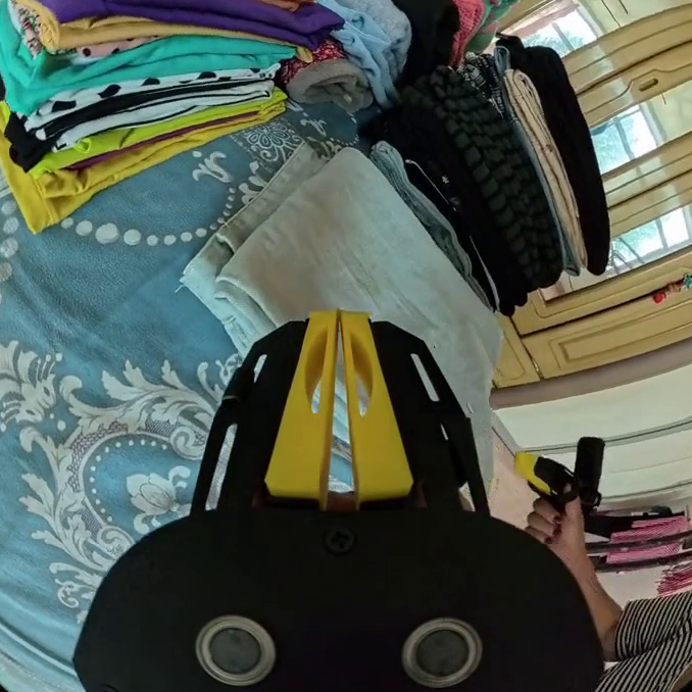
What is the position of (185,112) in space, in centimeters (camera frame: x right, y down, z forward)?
(-18.2, -25.9, 22.5)

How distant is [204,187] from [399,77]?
551 mm

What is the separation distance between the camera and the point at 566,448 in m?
1.599

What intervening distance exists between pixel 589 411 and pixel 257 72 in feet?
6.512

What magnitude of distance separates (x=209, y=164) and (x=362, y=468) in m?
0.367

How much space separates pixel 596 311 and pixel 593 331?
0.371 ft

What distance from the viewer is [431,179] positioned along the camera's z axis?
1.563 feet

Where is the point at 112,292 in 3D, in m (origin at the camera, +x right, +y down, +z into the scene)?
(-0.204, -0.044, 0.199)

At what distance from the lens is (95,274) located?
190mm

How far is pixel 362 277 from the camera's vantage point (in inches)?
12.97

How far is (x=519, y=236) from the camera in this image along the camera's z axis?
0.442 m

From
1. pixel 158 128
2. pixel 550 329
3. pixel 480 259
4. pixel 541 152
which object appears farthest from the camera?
pixel 550 329

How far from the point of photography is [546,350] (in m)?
1.272

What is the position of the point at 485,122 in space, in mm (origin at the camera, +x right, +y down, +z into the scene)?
(233, -362, 352)

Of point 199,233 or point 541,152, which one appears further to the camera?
point 541,152

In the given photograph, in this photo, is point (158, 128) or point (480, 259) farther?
point (480, 259)

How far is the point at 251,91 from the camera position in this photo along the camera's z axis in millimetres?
278

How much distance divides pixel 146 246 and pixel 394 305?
0.954 feet

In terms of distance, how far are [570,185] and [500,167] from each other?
0.130 m

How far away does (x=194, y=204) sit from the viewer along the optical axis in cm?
26.2

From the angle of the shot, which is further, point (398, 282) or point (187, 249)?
point (398, 282)

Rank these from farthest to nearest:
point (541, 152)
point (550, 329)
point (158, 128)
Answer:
1. point (550, 329)
2. point (541, 152)
3. point (158, 128)

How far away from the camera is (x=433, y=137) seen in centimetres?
40.6
